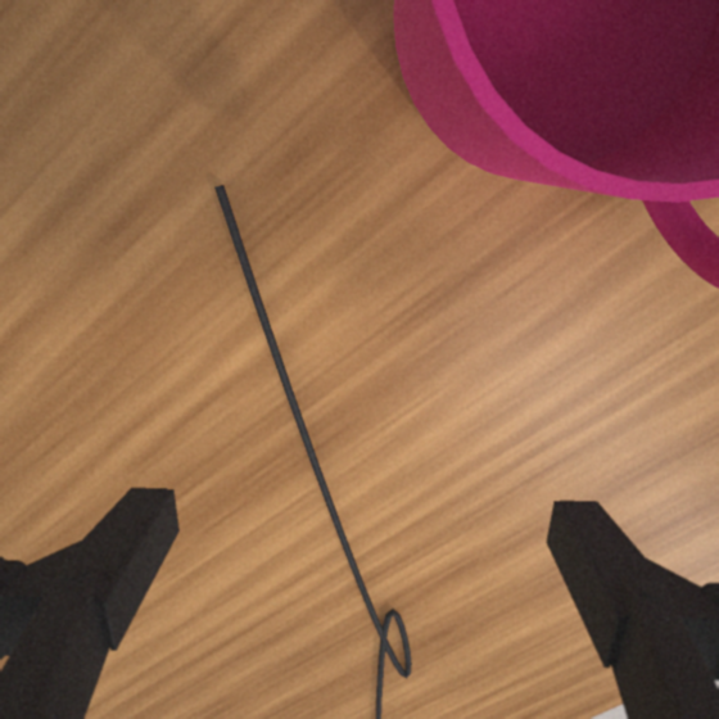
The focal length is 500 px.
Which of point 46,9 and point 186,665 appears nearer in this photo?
point 46,9

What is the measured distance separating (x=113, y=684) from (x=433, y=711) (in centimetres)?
15.9

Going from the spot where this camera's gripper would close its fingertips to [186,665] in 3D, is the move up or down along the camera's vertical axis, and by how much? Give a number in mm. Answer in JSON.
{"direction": "down", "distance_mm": 112}

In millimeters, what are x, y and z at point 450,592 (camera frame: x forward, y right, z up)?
(222, 40, -103)

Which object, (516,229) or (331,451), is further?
(331,451)

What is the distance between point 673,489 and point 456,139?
0.16 metres

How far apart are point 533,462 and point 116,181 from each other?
17.8 cm

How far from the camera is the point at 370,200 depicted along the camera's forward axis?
16.0cm

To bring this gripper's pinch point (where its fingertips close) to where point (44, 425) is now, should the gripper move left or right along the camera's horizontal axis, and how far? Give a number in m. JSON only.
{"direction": "left", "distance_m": 0.122}

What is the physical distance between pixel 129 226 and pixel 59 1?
62 mm

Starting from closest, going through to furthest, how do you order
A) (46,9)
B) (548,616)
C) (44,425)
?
1. (46,9)
2. (44,425)
3. (548,616)

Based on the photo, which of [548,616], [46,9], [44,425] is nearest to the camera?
[46,9]

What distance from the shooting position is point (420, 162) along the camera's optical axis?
0.511 feet

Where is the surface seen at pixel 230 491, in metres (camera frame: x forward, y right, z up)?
(0.204, -0.052, -0.053)

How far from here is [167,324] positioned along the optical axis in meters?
0.18

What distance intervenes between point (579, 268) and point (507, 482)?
8.6 cm

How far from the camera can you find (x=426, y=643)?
234mm

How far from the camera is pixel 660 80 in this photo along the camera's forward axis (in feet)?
0.47

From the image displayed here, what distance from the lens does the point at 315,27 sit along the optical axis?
0.14 meters

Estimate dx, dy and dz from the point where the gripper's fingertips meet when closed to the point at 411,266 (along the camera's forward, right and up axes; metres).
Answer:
(0.054, 0.017, 0.066)

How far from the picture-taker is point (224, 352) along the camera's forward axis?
0.18m

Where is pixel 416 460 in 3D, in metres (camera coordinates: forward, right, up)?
(0.197, 0.022, -0.039)

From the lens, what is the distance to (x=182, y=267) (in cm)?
16.9

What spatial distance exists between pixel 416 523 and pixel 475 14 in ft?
0.58

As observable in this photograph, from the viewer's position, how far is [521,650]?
235mm

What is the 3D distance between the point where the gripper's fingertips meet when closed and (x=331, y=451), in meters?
0.08
